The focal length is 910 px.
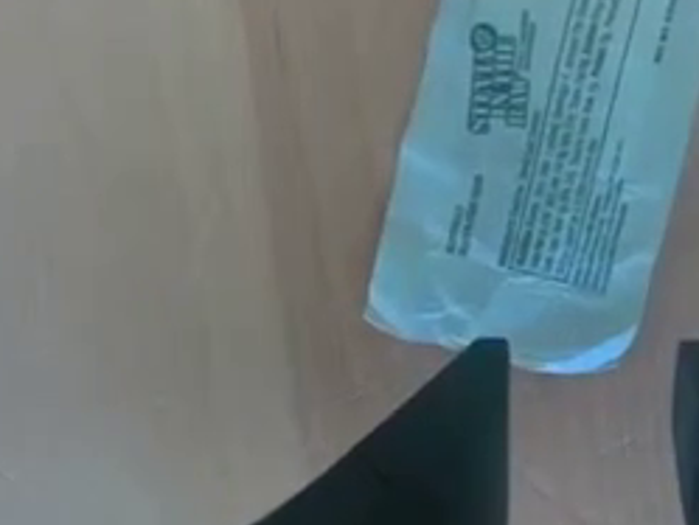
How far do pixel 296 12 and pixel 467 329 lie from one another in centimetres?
4.4

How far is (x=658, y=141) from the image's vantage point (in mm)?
106

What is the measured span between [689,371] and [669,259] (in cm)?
2.1

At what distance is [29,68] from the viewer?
11.9cm

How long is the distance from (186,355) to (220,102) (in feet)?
0.107

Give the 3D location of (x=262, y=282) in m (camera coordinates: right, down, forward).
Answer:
(-0.010, 0.002, 0.119)

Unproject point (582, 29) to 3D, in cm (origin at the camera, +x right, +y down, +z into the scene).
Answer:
(2.7, -2.8, 10.5)

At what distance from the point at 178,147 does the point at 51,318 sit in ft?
0.092

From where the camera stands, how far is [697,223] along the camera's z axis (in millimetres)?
109

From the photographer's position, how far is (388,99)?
0.112 meters

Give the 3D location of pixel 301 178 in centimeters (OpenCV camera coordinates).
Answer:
(-0.5, -1.1, 11.6)

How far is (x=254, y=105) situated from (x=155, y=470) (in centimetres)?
5.0

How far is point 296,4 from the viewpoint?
0.112 meters

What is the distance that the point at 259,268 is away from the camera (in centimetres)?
11.9

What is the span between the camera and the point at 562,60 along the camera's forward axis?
106mm

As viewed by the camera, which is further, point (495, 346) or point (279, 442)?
point (279, 442)

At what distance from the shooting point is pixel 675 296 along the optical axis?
4.37 inches

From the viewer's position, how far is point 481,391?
3.44 inches

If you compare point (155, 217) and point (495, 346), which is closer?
point (495, 346)

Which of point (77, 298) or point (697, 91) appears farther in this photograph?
point (77, 298)
